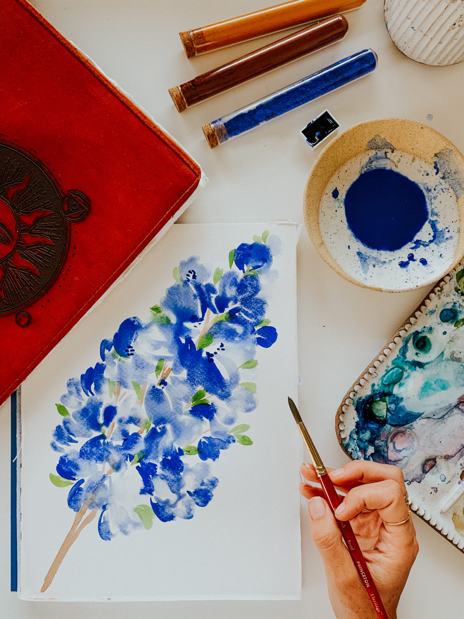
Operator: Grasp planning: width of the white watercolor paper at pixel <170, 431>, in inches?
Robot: Probably around 7.4 inches.
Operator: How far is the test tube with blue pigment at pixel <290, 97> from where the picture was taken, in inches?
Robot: 14.1 inches or so.
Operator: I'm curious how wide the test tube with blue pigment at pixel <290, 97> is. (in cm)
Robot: I'd put it at 1.4 centimetres.
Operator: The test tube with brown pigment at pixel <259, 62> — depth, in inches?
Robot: I'd estimate 14.0 inches.
